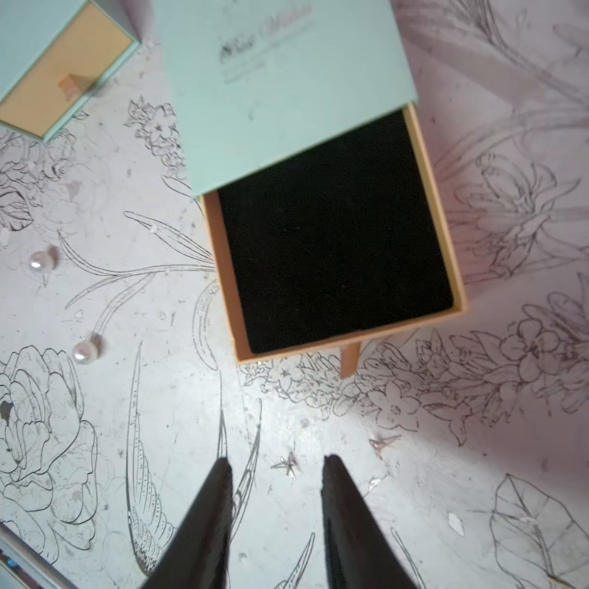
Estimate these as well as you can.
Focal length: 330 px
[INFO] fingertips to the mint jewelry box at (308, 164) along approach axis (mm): 83
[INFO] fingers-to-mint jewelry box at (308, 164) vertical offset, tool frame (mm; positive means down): -69
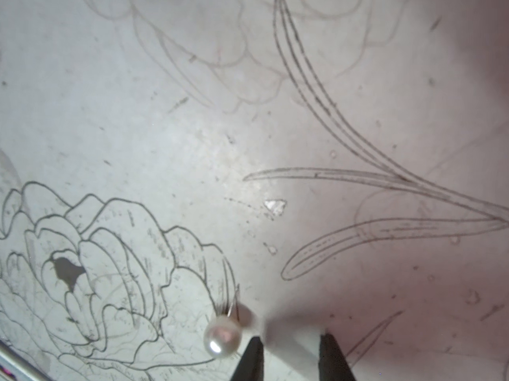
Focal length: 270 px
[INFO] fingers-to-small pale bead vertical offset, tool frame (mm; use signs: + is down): -3
